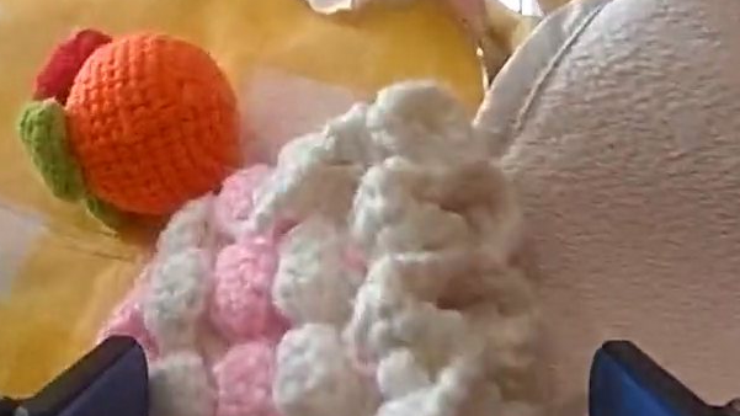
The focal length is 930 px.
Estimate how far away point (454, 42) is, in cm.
22.4
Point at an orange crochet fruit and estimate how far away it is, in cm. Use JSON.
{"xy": [149, 108], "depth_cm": 19.0}
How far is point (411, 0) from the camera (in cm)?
23.4
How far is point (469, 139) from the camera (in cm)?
16.4
